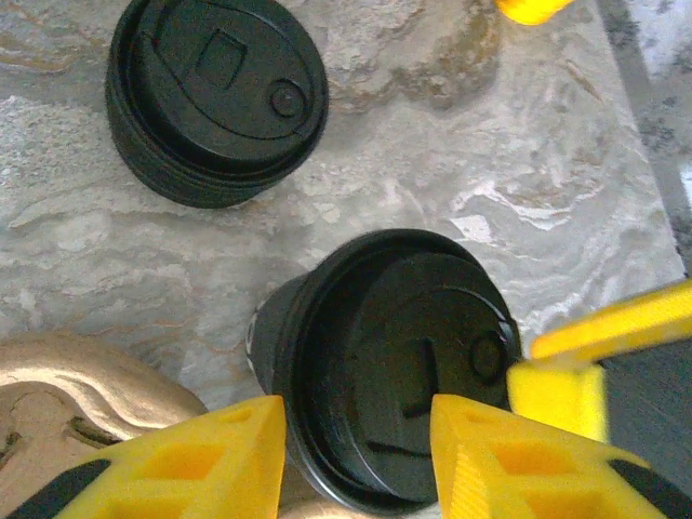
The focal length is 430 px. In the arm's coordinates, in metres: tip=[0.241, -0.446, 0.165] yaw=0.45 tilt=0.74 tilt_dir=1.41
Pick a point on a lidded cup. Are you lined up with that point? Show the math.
Lidded cup: pixel (400, 368)
Going straight down, the gripper lands at: (319, 402)
Offset right in the picture ≈ 0.022 m
Offset up in the picture ≈ 0.008 m
Picture right, in the arm's axes = (cos(yaw), sin(yaw)) = (cos(0.45), sin(0.45)) = (0.900, 0.435)
Picture up, in the arm's axes = (-sin(yaw), cos(yaw)) = (-0.435, 0.900)
Move = offset right × picture right + offset up × picture up = 0.022 × (0.900, 0.435) + 0.008 × (-0.435, 0.900) = (0.016, 0.017) m
Target = tip + move = (0.241, -0.446) + (0.016, 0.017) = (0.257, -0.429) m
Distance to move = √(0.016² + 0.017²) = 0.023 m
Lined up (within 0.02 m)? 0.023 ≥ 0.02, so no
